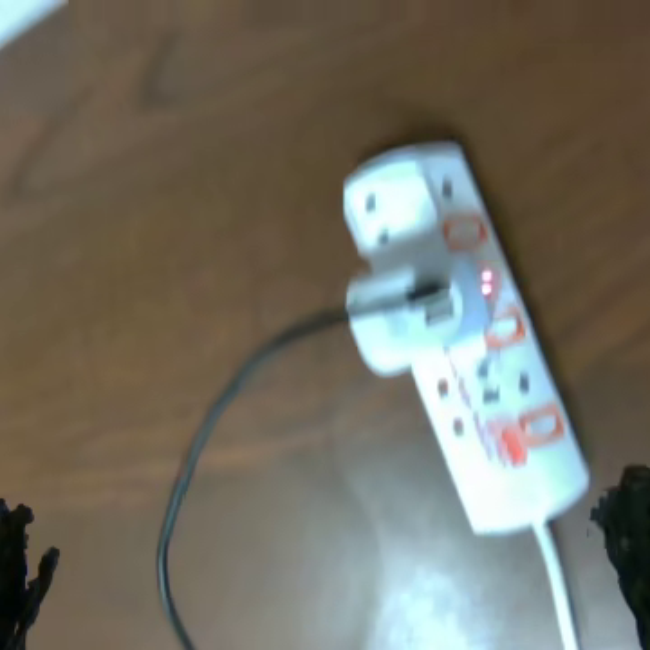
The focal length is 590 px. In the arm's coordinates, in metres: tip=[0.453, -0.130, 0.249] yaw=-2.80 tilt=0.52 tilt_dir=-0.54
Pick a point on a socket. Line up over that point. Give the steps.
Socket: at (481, 343)
Where the gripper would land: (446, 374)
Error right in the picture ≈ 0.018 m
Error up in the picture ≈ 0.017 m
Picture right, in the arm's axes = (cos(yaw), sin(yaw)) = (cos(-2.80), sin(-2.80)) = (-0.942, -0.335)
Picture up, in the arm's axes = (-sin(yaw), cos(yaw)) = (0.335, -0.942)
Move = error right × picture right + error up × picture up = 0.018 × (-0.942, -0.335) + 0.017 × (0.335, -0.942) = (-0.011, -0.022) m
Target = tip + move = (0.453, -0.130) + (-0.011, -0.022) = (0.442, -0.152) m
Length of the move = √((-0.011)² + (-0.022)²) = 0.025 m
Lined up before moving (within 0.02 m)? 0.025 ≥ 0.02, so no
